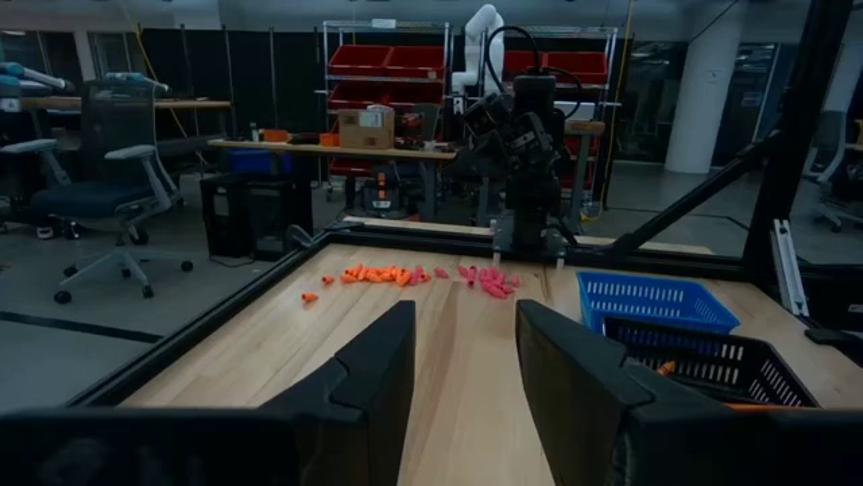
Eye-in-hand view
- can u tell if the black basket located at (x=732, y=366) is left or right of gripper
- Right.
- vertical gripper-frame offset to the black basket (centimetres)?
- Down: 20.3 cm.
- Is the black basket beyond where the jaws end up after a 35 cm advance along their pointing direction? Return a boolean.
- False
